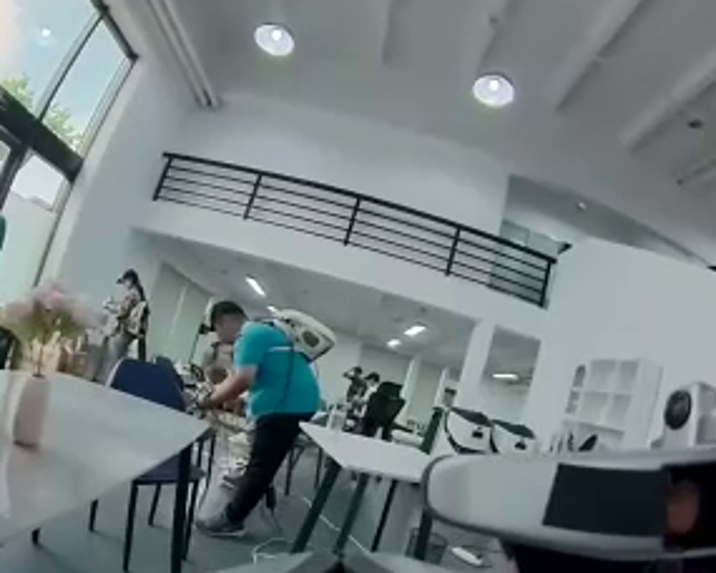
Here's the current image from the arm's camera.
[INFO] sensor-to-surface at column 626, row 79 distance: 5.29 m
[INFO] distance between the surface at column 626, row 79 and the surface at column 295, row 395: 6.96 m
[INFO] the surface at column 234, row 390 z distance from camera: 2.03 m
[INFO] the surface at column 295, row 395 depth estimate: 2.12 m
[INFO] viewer distance to the surface at column 478, row 418: 4.16 m
[INFO] depth reading for the surface at column 619, row 177: 6.30 m
